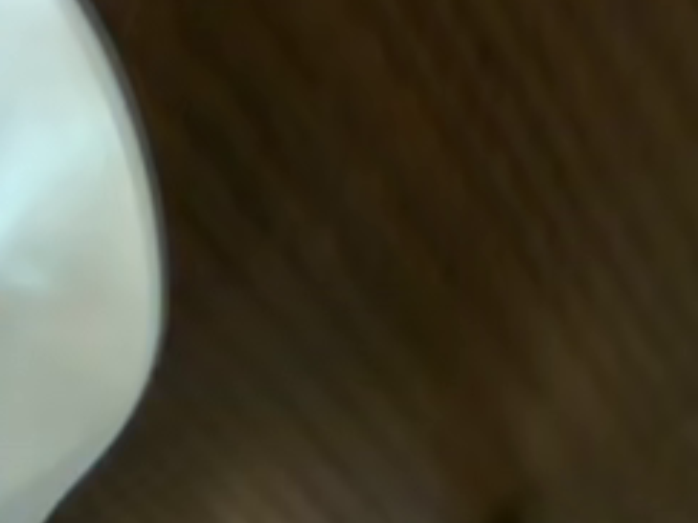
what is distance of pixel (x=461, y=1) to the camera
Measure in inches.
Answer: About 2.6 in.
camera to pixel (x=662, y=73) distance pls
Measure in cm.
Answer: Looks like 7.1 cm.
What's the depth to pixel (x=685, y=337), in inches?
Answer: Somewhere near 3.3 in.
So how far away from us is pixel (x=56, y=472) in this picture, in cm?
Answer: Pixel (x=56, y=472) sits about 8.2 cm away.
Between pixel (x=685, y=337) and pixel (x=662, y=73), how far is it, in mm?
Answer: I'd say 25 mm.
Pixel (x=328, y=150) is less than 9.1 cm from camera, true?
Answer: Yes.
